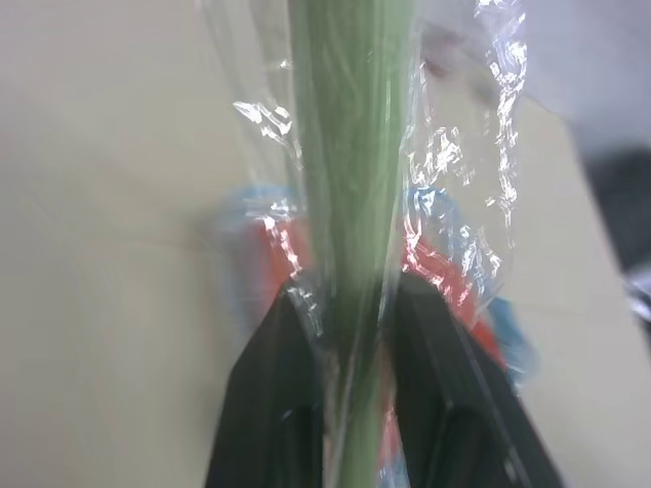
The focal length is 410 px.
In this image, the depth of the spot at (x=370, y=78) is roughly 7.5 centimeters.
Depth-wise, of the spot at (x=621, y=138) and the spot at (x=339, y=22), the nearer is the spot at (x=339, y=22).
The distance between the lens and the spot at (x=443, y=309) is 7.4 centimeters.
Along the camera's viewing axis, the spot at (x=353, y=316) is 8.2 centimeters out.
The spot at (x=443, y=334) sits 6.7 centimeters from the camera.
The real-world distance between the spot at (x=370, y=78) and the spot at (x=353, y=316) is approximately 4.6 centimeters.
By my estimate, the spot at (x=324, y=315) is 8.2 centimeters from the camera.
